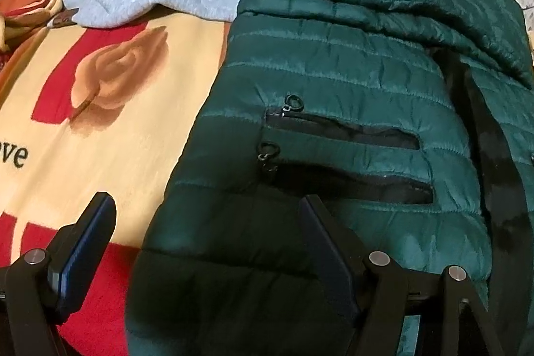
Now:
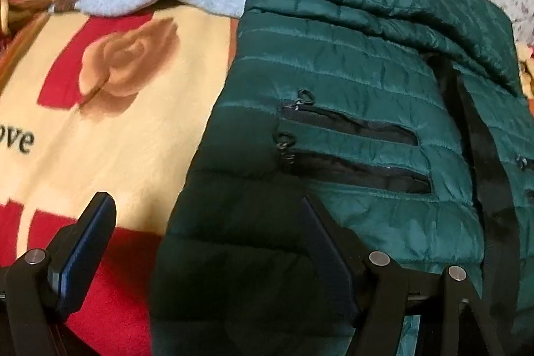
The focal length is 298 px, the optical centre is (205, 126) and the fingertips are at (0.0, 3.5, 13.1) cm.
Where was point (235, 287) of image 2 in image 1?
[211, 306]
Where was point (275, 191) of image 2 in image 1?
[257, 204]
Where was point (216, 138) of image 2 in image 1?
[197, 150]
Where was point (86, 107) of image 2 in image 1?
[76, 121]
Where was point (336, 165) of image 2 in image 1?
[325, 175]
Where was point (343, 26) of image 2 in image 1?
[340, 24]
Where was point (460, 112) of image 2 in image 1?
[468, 110]
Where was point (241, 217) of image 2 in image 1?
[219, 233]
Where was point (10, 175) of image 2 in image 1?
[6, 189]
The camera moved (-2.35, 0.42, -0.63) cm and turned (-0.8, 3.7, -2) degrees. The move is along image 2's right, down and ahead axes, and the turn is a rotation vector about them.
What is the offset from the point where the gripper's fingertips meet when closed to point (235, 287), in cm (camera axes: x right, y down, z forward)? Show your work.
In image 1: (211, 306)
Lens distortion: too large to triangulate
Depth by eye ≈ 12.9 cm
Right of the camera ≈ 1.5 cm
Down from the camera ≈ 7.8 cm
Offset = (right, down, depth) - fingertips = (1.5, 7.8, 12.9) - (0.0, 3.5, 13.1) = (1.5, 4.3, -0.2) cm
If I closed now, would that point be between the fingertips? no
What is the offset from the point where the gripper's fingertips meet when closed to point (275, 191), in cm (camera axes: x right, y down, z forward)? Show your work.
In image 1: (257, 204)
Lens distortion: small
Corrected for the turn = (257, 204) rotated by (0.8, -3.7, 2) degrees = (235, 200)
Disparity in x = 235 - 275 = -40 px
Pixels from centre = 235 - 205 = 30 px
Depth = (focal length · move right - pixels from centre · move ahead) / disparity = (298 · (-2.35) - 30 · (-0.63)) / (-40) = (-700.3 - (-18.9)) / (-40) = -681.4 / (-40) = 17.0 cm
Right of the camera = (x - centre x) · depth / focal length = (275 - 205) · 17.0 / 298 = 4.0 cm
Down from the camera = (y - centre y) · depth / focal length = (191 - 126) · 17.0 / 298 = 3.7 cm
Offset = (right, down, depth) - fingertips = (4.0, 3.7, 17.0) - (0.0, 3.5, 13.1) = (4.0, 0.2, 3.9) cm
If I closed now, would that point be between the fingertips? no
